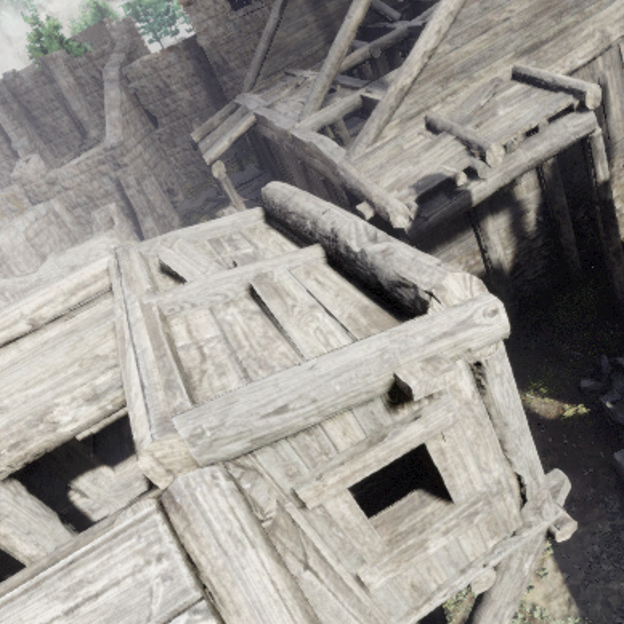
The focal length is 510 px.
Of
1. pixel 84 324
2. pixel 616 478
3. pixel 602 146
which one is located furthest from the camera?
pixel 602 146

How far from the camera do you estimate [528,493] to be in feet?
14.8

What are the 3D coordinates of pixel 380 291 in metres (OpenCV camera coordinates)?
(0.61, -0.16, 4.39)

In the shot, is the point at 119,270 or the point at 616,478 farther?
the point at 616,478

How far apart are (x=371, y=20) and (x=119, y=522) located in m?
25.0

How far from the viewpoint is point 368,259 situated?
14.9 ft

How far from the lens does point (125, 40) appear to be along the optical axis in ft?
116

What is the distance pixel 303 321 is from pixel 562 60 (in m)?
11.0

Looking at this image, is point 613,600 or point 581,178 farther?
point 581,178

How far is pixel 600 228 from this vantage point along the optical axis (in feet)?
36.3

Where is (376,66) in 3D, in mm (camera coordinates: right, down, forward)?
(3128, -11034, 24755)

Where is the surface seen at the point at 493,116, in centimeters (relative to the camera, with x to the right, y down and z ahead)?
(381, -401, 1075)

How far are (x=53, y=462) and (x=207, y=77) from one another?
29194mm

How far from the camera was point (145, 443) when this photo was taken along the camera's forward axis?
3106 millimetres

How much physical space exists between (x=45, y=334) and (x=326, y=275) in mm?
4008

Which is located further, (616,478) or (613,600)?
(616,478)

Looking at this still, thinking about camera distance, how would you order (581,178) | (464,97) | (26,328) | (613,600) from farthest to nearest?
(581,178), (464,97), (613,600), (26,328)

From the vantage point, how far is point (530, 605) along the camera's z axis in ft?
27.9

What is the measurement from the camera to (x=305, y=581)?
3.60 meters

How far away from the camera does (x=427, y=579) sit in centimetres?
454

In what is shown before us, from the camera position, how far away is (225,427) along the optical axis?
3.18m

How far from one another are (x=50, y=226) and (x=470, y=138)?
25.8m

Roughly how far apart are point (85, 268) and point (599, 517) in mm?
9720
